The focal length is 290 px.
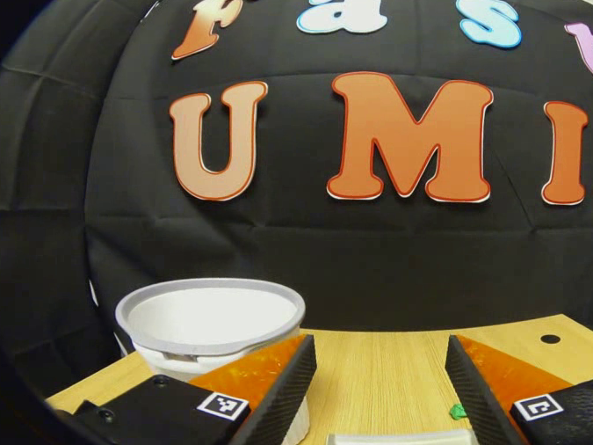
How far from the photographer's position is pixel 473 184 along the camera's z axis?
50.8 cm

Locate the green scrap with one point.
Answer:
[459,411]

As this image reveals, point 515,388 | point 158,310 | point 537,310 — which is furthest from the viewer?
point 537,310

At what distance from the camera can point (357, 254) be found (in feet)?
1.953

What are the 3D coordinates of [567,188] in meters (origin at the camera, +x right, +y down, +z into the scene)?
(0.646, -0.090, 0.439)

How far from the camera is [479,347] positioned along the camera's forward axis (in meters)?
0.112

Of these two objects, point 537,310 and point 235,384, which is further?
point 537,310

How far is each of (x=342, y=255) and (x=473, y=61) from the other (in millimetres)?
622

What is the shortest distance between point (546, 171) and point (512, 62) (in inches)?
13.54

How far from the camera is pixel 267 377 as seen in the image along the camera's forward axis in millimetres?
112

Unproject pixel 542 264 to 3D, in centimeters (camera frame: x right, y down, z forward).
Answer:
(59.0, 13.2, 48.8)

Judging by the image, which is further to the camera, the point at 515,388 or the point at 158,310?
the point at 158,310

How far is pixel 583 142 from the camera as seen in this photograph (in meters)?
0.409

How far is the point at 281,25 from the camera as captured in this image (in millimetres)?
576

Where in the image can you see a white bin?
[211,328]

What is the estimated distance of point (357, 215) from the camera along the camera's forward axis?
1.916 ft

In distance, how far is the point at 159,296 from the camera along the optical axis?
1.277ft

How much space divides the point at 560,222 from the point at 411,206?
0.406m

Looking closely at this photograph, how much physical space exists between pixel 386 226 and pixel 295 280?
0.818 ft

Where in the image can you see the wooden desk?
(380,368)
